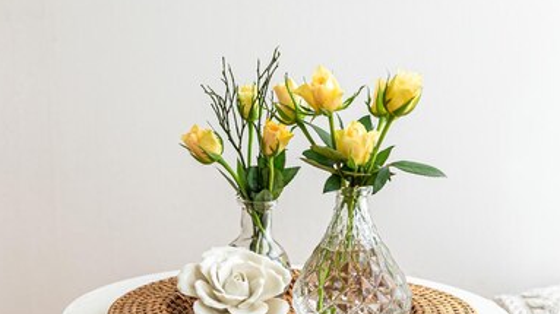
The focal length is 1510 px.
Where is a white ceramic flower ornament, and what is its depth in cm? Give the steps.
Position in the image: (236, 289)
Edges: (179, 276), (288, 305)
Size in the image = sqrt((288 - 179)**2 + (305 - 276)**2) = 113 px
Real size ~ 10.1 cm
Depth = focal length * real size / size in the image = 1510 * 10.1 / 113 = 135.0 cm
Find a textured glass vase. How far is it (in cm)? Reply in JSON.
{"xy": [351, 278], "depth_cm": 134.6}
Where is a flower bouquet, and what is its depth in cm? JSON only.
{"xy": [351, 234], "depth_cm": 135.0}
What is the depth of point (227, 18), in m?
1.698
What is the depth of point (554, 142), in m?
1.738
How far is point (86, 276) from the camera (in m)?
1.757
